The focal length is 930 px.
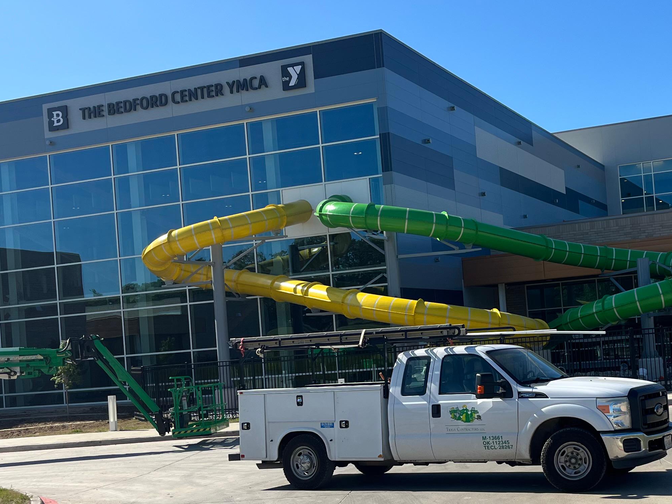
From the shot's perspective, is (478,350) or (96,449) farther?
(96,449)

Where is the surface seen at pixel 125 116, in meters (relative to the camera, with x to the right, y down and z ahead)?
(-8.13, -5.26, 38.49)

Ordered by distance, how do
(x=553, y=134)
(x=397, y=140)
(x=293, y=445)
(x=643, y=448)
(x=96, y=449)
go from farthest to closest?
1. (x=553, y=134)
2. (x=397, y=140)
3. (x=96, y=449)
4. (x=293, y=445)
5. (x=643, y=448)

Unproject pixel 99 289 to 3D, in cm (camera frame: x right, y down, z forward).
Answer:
(-922, 155, 3849)

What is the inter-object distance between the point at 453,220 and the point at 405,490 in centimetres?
1921

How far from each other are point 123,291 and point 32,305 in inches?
182

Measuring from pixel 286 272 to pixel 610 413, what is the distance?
2404 cm

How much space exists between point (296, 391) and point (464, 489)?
9.75 feet

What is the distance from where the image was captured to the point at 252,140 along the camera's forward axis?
3591 centimetres

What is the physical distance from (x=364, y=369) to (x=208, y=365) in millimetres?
9568

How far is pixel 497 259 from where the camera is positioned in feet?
125

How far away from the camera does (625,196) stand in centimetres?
5667

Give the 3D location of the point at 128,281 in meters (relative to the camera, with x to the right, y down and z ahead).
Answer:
(-7.97, 1.21, 37.89)

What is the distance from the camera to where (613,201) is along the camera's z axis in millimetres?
56914

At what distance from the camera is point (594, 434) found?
37.7ft

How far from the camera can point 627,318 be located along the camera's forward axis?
3189 cm

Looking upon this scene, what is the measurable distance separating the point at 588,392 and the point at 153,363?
90.8ft

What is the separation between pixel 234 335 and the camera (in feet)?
116

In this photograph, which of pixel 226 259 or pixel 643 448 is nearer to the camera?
pixel 643 448

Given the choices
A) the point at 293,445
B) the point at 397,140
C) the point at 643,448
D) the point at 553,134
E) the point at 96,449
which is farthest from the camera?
the point at 553,134

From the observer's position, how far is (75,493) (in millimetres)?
16480

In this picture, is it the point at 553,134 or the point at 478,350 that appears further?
the point at 553,134

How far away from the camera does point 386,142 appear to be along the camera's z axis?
1314 inches
